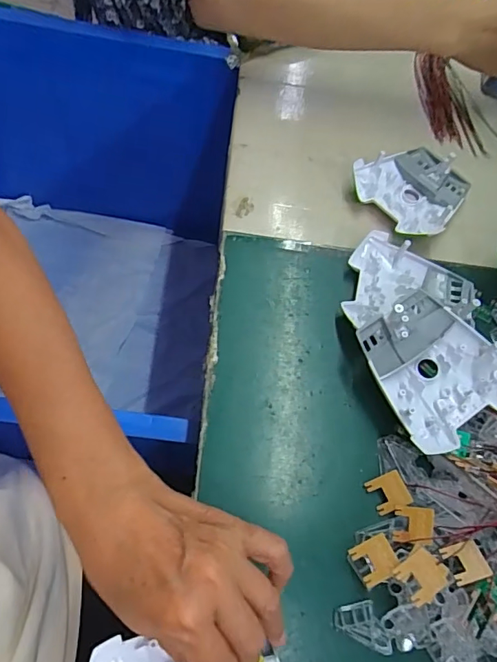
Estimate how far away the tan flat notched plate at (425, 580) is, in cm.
29.6
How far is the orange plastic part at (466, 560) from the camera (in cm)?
31.4
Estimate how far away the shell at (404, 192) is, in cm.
45.6
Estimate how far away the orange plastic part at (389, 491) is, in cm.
34.2
